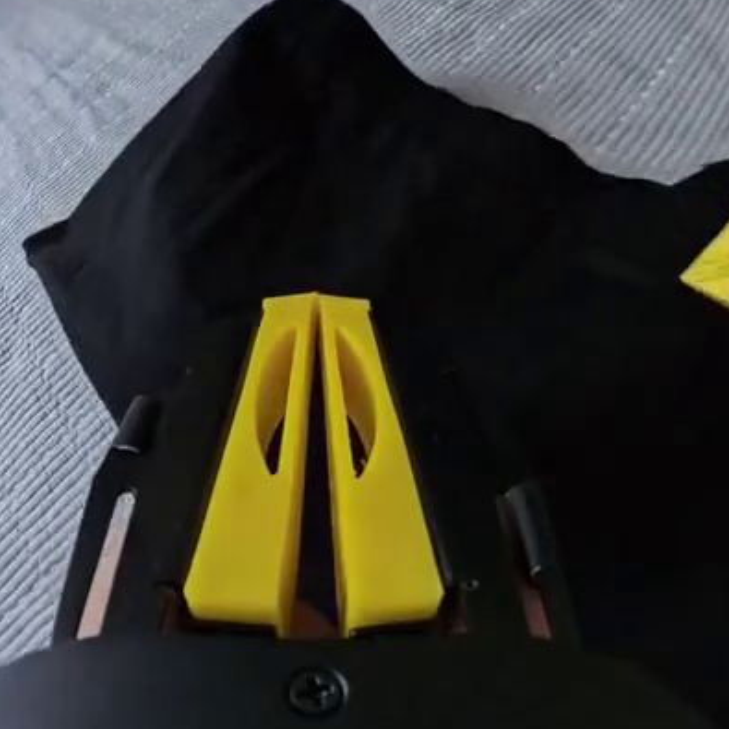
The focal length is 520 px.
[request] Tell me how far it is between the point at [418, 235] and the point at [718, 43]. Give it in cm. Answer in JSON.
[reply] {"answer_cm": 36.3}
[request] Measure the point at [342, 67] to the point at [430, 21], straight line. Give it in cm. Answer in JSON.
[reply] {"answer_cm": 18.4}
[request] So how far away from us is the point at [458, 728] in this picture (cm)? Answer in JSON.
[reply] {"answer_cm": 4.9}
